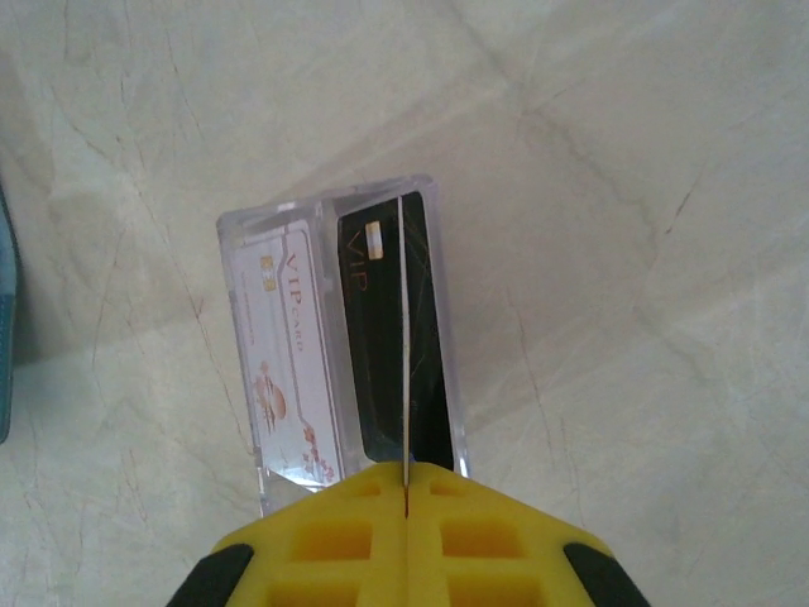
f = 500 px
Q: Need the left-right offset of the white card at <292, 355> wrt the fingertips.
(A) 3.7 cm to the right
(B) 3.7 cm to the left
A: B
Q: How much more must the gripper move forward for its fingers to be level with the credit card at <377, 335>?
(A) 5.5 cm
(B) 3.5 cm
A: A
Q: how far till the fingertips are even with the white card at <292, 355>
(A) 5.0 cm
(B) 7.1 cm
(C) 14.7 cm
(D) 10.2 cm
A: B
